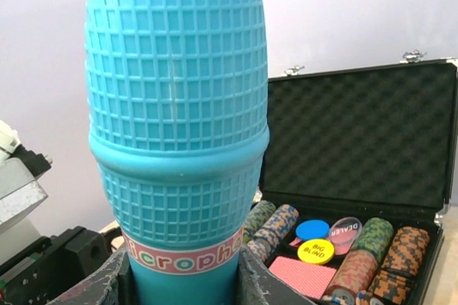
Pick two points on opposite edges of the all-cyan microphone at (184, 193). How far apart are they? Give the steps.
Actual size: about 3.6 cm
Opposite edges: (107, 196), (255, 192)
Size in pixels = sqrt((255 - 107)^2 + (196 - 192)^2) = 148 px
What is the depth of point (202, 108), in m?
0.073
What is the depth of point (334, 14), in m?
0.576
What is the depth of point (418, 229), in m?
0.487
